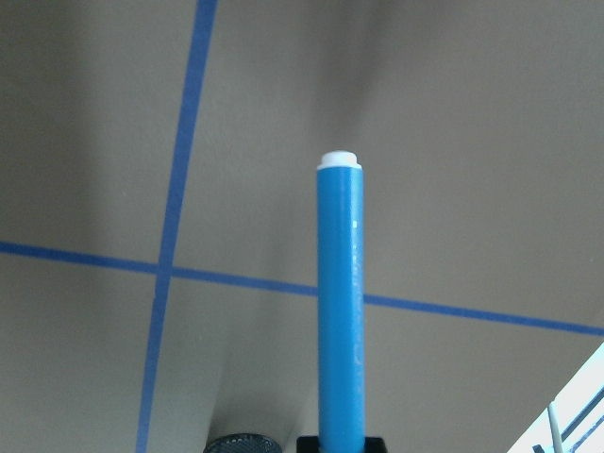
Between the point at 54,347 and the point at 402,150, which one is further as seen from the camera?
the point at 54,347

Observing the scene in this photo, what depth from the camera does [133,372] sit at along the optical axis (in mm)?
388

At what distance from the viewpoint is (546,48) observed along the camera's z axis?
0.268 m

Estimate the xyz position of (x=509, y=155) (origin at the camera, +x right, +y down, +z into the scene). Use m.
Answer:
(0.146, -0.049, 0.306)

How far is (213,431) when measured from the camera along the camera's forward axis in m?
0.444

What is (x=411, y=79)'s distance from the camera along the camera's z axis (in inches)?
10.66

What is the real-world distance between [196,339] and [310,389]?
126 mm

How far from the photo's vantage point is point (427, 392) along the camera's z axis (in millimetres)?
437

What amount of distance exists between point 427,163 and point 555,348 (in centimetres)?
25.5

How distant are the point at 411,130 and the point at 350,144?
0.042 meters

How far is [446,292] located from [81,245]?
290 millimetres

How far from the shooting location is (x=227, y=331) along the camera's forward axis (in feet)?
1.219

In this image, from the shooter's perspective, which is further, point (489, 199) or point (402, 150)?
point (489, 199)

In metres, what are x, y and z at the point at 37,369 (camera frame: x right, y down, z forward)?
(-0.229, 0.125, 0.375)

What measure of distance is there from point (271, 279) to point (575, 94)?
0.818 ft

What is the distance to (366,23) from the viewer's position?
0.251 m

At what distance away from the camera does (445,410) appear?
0.457 metres

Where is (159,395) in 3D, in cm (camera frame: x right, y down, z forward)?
(-13.3, 16.0, 40.8)

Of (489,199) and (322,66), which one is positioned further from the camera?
(489,199)

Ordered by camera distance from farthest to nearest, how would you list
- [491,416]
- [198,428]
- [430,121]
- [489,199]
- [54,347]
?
[491,416], [198,428], [54,347], [489,199], [430,121]

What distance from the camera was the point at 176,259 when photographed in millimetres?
326

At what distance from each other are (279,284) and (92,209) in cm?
14.7

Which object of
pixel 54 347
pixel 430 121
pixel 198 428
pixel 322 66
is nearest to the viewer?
pixel 322 66
